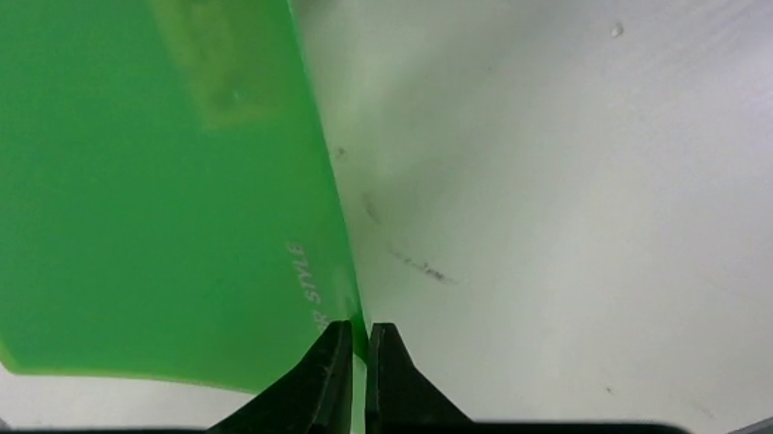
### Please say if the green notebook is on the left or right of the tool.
Left.

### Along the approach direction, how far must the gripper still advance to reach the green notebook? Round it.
5 cm.

